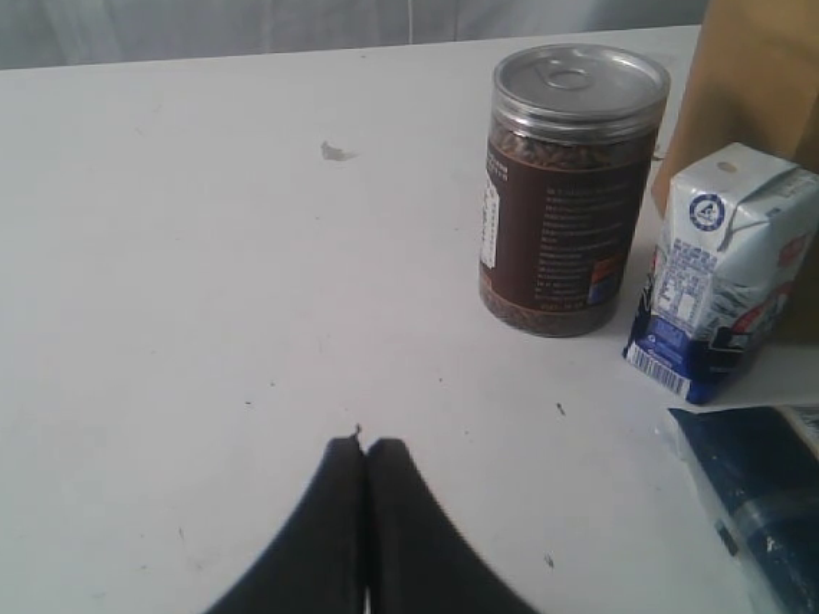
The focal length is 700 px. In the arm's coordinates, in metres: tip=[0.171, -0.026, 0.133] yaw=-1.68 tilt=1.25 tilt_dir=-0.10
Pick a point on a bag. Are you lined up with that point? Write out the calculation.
Bag: at (753, 79)
Where the gripper would land, going straight down: below the picture
Gap right in the picture ≈ 0.161 m
Gap up in the picture ≈ 0.216 m
Picture right, in the arm's axes = (cos(yaw), sin(yaw)) = (cos(-1.68), sin(-1.68)) = (-0.109, -0.994)
Picture up, in the arm's axes = (-sin(yaw), cos(yaw)) = (0.994, -0.109)
Move = gap right × picture right + gap up × picture up = 0.161 × (-0.109, -0.994) + 0.216 × (0.994, -0.109) = (0.197, -0.184) m
Target = tip + move = (0.171, -0.026) + (0.197, -0.184) = (0.368, -0.210) m
Distance to move = √(0.197² + (-0.184)²) = 0.270 m
Lined up (within 0.02 m)? 0.270 ≥ 0.02, so no
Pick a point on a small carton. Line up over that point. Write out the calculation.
Small carton: at (743, 206)
Where the gripper would land, going straight down: below the picture
Gap right in the picture ≈ 0.137 m
Gap up in the picture ≈ 0.149 m
Picture right, in the arm's axes = (cos(yaw), sin(yaw)) = (cos(-1.68), sin(-1.68)) = (-0.109, -0.994)
Picture up, in the arm's axes = (-sin(yaw), cos(yaw)) = (0.994, -0.109)
Move = gap right × picture right + gap up × picture up = 0.137 × (-0.109, -0.994) + 0.149 × (0.994, -0.109) = (0.133, -0.152) m
Target = tip + move = (0.171, -0.026) + (0.133, -0.152) = (0.304, -0.178) m
Distance to move = √(0.133² + (-0.152)²) = 0.202 m
Lined up before the move (within 0.02 m)? 0.202 ≥ 0.02, so no
